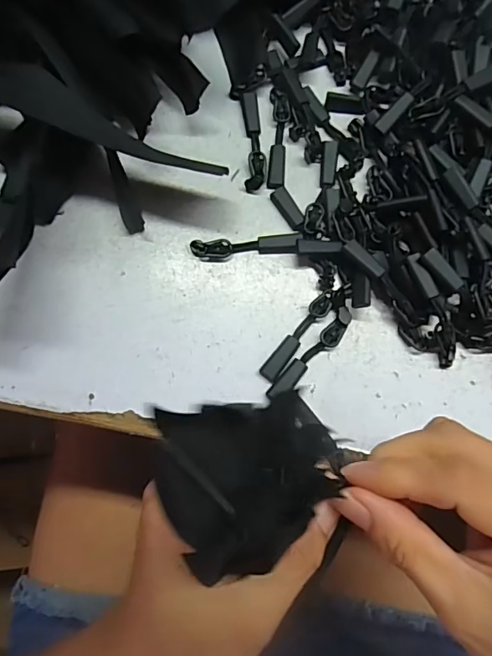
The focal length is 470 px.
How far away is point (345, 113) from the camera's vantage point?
26.0cm

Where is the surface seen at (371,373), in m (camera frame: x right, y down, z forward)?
(0.063, 0.023, 0.235)

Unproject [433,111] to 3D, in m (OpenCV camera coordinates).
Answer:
(0.097, -0.112, 0.243)

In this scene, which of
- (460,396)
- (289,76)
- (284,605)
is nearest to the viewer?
(284,605)

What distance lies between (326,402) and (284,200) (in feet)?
0.357

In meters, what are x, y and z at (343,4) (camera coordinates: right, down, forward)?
(0.056, -0.185, 0.267)

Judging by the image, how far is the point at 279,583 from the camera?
16.8 centimetres

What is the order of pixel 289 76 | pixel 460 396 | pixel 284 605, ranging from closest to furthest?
pixel 284 605
pixel 460 396
pixel 289 76

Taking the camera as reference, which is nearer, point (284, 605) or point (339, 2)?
point (284, 605)

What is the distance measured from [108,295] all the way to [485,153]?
0.211m

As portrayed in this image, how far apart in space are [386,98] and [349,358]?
148mm

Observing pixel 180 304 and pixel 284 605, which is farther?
pixel 180 304

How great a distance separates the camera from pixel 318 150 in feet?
0.831

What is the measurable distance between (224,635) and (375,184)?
21.7 centimetres

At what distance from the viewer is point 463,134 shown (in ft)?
0.809

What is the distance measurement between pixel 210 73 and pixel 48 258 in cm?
14.1

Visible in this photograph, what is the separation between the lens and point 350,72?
26.3cm

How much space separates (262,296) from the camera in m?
0.244

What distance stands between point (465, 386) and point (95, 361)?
7.32 inches

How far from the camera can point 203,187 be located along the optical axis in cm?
25.8

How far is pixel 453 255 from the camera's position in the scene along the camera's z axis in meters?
0.236

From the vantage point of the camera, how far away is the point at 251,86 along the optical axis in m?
0.263

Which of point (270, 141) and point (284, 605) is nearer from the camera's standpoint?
point (284, 605)
